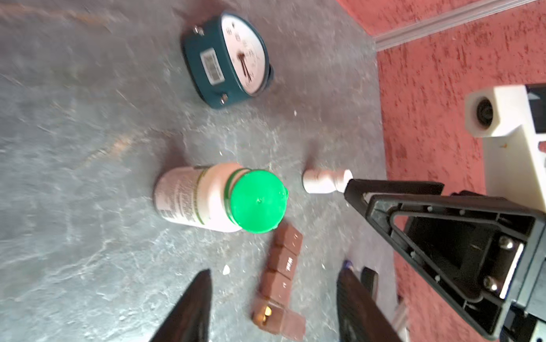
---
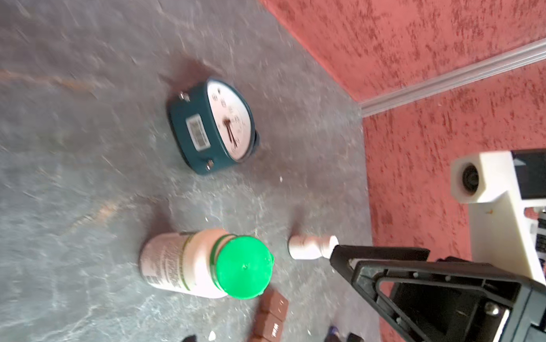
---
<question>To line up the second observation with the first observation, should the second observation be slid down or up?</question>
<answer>up</answer>
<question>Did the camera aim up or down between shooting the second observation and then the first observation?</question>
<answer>down</answer>
